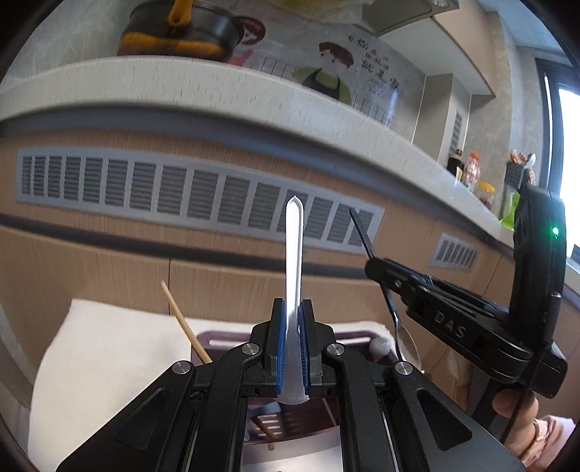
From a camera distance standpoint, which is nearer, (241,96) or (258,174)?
(241,96)

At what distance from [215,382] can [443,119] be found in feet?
3.820

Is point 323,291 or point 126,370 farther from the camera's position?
point 323,291

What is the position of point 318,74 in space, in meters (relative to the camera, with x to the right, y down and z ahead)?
(0.106, -0.664, 0.674)

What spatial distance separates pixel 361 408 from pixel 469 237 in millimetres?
609

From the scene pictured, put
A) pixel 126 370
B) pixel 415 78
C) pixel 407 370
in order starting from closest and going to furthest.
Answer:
pixel 407 370 < pixel 126 370 < pixel 415 78

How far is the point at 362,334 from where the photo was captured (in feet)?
0.659

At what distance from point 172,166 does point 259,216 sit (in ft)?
0.395

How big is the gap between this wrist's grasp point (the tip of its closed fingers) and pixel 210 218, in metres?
0.165

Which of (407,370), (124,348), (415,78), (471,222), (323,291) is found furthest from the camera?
(415,78)

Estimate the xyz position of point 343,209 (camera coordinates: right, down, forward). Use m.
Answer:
(0.073, -0.050, 0.299)

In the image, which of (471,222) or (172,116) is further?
(471,222)

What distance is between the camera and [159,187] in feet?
0.703

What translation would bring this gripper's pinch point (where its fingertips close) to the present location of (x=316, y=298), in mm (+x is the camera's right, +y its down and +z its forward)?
(42, 50, 221)

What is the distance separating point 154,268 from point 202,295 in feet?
0.253

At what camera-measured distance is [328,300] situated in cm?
36.1

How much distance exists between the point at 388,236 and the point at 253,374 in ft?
1.101

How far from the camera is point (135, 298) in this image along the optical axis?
255mm

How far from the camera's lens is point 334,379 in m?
0.065

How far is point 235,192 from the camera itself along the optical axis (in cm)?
24.6

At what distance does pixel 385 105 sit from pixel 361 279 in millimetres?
868

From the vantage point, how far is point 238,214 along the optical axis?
25.8 centimetres

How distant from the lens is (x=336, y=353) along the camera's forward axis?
73mm

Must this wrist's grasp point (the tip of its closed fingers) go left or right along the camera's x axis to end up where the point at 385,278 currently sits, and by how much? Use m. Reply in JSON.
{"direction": "right", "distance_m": 0.074}

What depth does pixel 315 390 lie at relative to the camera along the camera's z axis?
63 millimetres

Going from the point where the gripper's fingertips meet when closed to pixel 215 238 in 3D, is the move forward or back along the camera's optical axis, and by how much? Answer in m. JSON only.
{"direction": "forward", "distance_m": 0.131}

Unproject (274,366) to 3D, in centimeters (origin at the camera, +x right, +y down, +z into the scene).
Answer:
(-0.5, 4.2, 6.9)
